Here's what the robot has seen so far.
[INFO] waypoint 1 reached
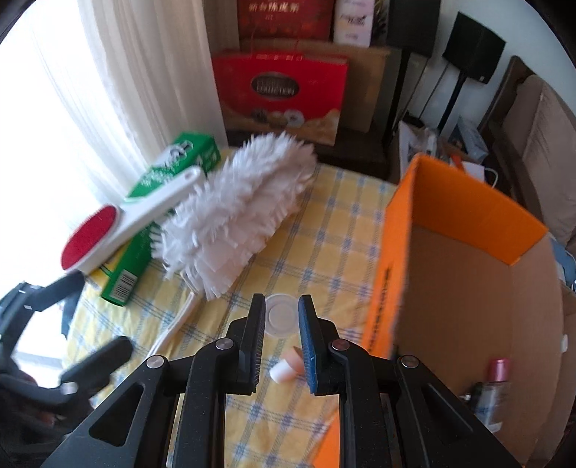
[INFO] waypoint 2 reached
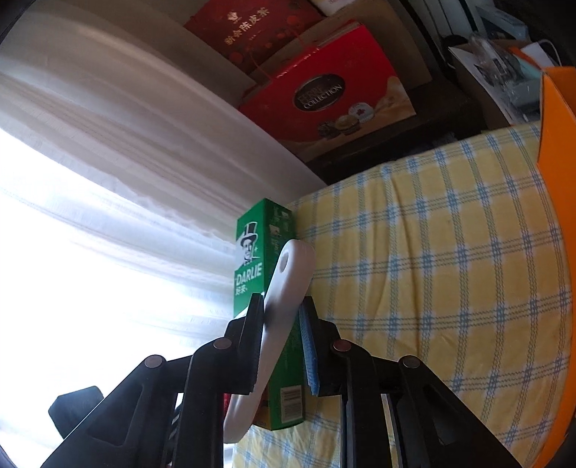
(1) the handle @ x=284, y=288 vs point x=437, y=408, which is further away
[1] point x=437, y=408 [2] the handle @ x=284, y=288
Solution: [2] the handle @ x=284, y=288
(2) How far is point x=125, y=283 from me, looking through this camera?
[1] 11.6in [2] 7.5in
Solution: [1] 11.6in
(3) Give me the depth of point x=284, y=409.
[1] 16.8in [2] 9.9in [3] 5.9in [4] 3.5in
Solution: [3] 5.9in
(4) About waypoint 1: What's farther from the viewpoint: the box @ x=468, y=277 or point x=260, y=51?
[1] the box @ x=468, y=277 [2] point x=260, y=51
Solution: [2] point x=260, y=51
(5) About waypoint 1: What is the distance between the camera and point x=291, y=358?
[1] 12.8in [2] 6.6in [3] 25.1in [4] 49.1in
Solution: [2] 6.6in
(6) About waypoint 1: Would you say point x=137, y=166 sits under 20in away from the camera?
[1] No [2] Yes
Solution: [2] Yes
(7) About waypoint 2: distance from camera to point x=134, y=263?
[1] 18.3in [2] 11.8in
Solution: [2] 11.8in
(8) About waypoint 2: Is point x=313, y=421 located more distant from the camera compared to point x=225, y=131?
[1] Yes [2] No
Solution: [2] No
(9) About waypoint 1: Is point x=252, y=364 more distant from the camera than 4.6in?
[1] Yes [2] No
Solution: [2] No
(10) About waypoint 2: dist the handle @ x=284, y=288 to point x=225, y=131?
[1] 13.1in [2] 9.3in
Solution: [1] 13.1in
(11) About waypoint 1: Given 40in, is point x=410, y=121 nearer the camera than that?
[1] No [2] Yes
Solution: [2] Yes
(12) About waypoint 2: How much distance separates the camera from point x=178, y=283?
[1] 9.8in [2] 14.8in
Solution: [2] 14.8in
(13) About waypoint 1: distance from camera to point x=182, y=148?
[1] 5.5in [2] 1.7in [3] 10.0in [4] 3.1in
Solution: [3] 10.0in
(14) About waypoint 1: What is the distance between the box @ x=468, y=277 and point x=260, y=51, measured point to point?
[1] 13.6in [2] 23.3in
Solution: [2] 23.3in
